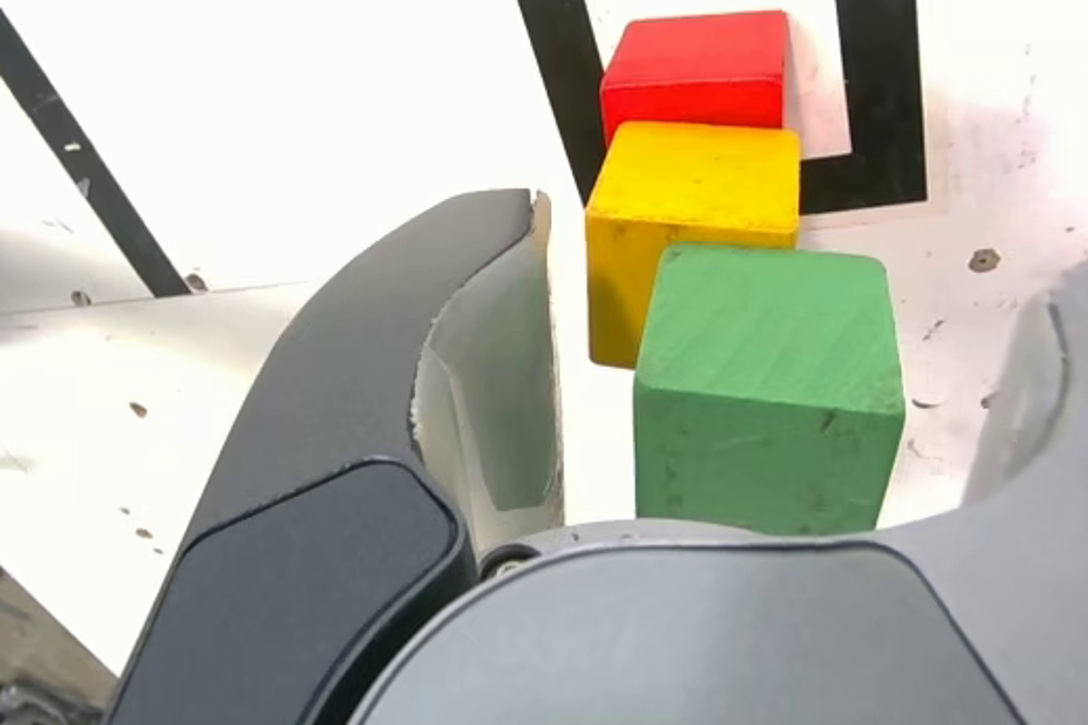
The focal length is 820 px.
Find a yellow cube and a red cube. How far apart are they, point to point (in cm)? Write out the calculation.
Yellow cube: pixel (690, 177), depth ≈ 16.1 cm
Red cube: pixel (699, 74), depth ≈ 18.0 cm
Gap across the image ≈ 2.5 cm
Depth gap = 18.0 − 16.1 = 1.9 cm
Total distance = √(gap across the image² + depth gap²) = √(2.5² + 1.9²) = 3.1 cm
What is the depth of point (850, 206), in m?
0.231
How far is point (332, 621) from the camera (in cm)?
6.2
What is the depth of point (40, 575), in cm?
53.7
